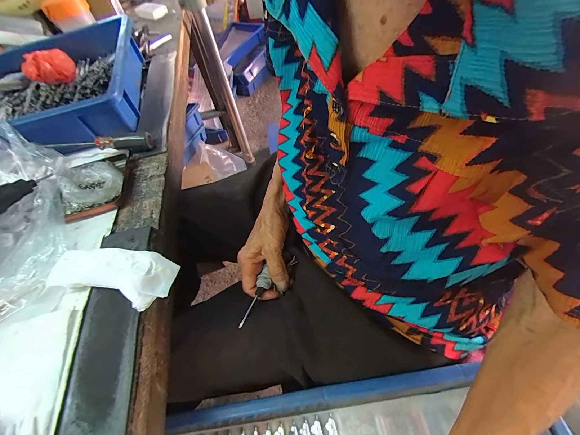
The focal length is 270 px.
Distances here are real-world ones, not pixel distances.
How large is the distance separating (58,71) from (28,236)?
0.326 meters

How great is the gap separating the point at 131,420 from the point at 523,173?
1.056 ft

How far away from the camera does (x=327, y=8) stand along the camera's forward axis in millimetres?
165

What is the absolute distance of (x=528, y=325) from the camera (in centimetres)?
22.3

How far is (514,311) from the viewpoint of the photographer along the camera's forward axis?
235 mm

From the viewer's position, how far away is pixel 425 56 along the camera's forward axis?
134 mm

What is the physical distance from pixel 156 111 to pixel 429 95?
476mm

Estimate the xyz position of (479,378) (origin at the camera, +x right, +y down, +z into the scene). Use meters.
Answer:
(0.166, 0.141, 0.240)

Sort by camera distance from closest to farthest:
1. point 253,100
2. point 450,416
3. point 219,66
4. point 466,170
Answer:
point 466,170 → point 450,416 → point 219,66 → point 253,100

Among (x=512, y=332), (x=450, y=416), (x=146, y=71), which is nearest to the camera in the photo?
(x=512, y=332)

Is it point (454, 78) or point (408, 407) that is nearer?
point (454, 78)

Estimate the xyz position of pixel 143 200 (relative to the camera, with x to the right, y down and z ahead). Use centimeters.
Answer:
(-19.2, -2.2, 36.1)

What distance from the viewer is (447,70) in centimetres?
12.7

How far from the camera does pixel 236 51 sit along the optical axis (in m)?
1.709

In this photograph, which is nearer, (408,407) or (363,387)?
(363,387)

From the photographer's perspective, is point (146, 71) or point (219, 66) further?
point (219, 66)

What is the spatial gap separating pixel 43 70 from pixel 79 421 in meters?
0.549

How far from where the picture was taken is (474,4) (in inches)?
4.21

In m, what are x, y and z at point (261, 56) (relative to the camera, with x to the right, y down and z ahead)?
(-0.180, -1.001, 1.706)

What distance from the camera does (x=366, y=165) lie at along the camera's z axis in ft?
0.736

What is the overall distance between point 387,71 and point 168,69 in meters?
0.541

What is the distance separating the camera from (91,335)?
9.91 inches

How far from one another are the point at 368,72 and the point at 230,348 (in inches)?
11.30
